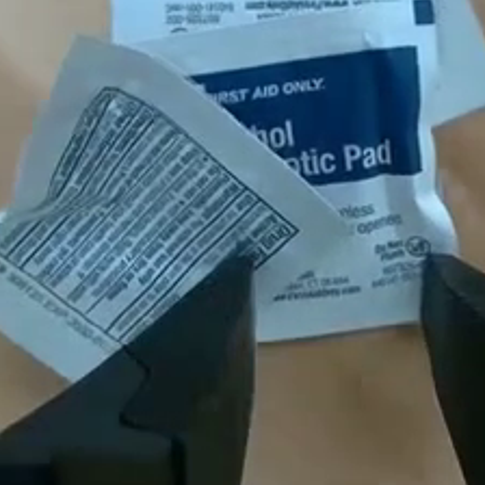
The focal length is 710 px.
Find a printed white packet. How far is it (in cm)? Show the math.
Position in the image: (154, 191)
Endpoints: (41, 357), (229, 116)
Size in the image = √((229 - 41)² + (357 - 116)²) = 306 px
Physical size ≈ 5.0 cm
Depth = focal length × physical size / size in the image = 710 × 5.0 / 306 = 11.6 cm
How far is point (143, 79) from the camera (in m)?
0.104
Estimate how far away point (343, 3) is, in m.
0.109
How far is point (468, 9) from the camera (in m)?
0.108
